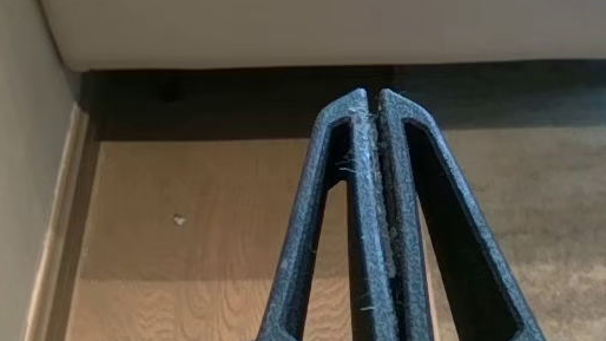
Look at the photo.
How far away does the spot at pixel (524, 250) sit from the point where this was shot?
=> 89 cm
Is the camera closer to the spot at pixel (93, 299) than to the spot at pixel (262, 148)?
=> Yes
I'd like the distance from the camera to the spot at pixel (87, 293).
=> 87 cm
180 cm: is the spot at pixel (144, 294) farther than that from the camera?
=> No
